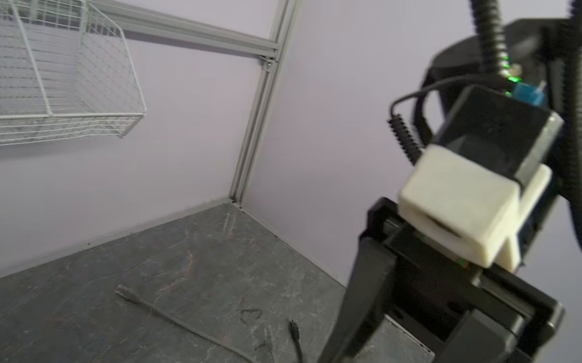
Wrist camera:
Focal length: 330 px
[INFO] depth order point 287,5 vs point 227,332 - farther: point 287,5
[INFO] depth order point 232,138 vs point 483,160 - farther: point 232,138
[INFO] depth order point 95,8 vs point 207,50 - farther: point 207,50
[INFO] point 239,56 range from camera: 0.773 m
